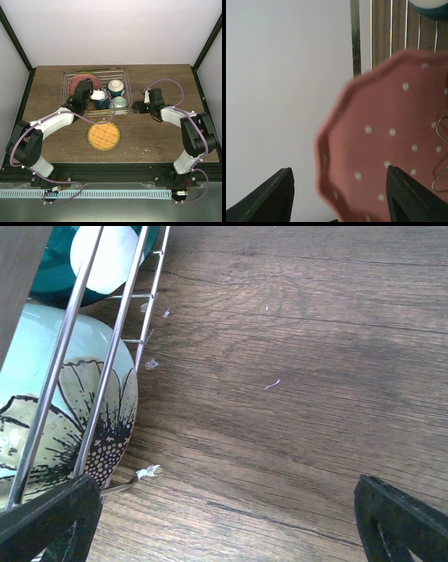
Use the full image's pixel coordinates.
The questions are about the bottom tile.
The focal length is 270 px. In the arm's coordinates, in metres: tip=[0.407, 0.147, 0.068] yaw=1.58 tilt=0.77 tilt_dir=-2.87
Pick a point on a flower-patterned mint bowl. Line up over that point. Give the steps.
Flower-patterned mint bowl: pixel (63, 408)
Where the gripper would land: (250, 487)
Offset right in the image ≈ -0.066 m
Offset up in the image ≈ 0.032 m
Image right, in the arm's axes = (cos(yaw), sin(yaw)) = (cos(1.58), sin(1.58)) = (-0.009, 1.000)
Image up, in the arm's axes = (-sin(yaw), cos(yaw)) = (-1.000, -0.009)
Move = offset right * image right + offset up * image up = -0.066 * (-0.009, 1.000) + 0.032 * (-1.000, -0.009) = (-0.031, -0.066) m
Goal = tip + move = (0.407, 0.147) + (-0.031, -0.066) = (0.376, 0.081) m
Distance to move = sqrt((-0.031)^2 + (-0.066)^2) = 0.073 m
Lined up before moving (within 0.02 m)? 0.073 >= 0.02, so no
